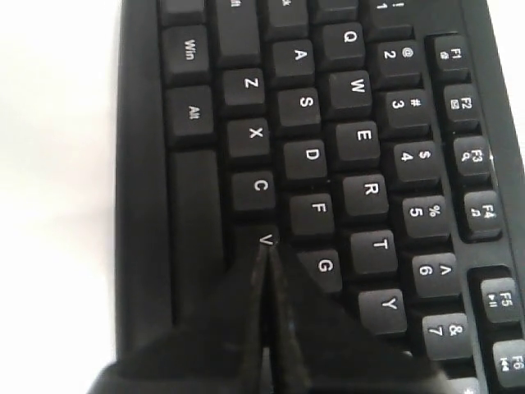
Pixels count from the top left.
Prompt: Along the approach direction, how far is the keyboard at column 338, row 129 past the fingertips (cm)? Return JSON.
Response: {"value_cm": 3.8}

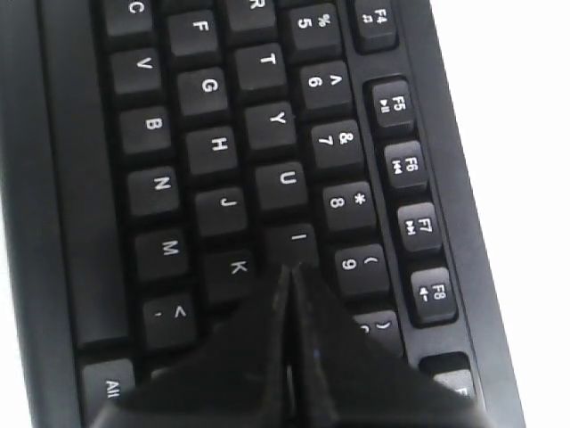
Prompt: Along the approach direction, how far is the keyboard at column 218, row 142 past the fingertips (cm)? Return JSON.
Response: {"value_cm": 3.0}

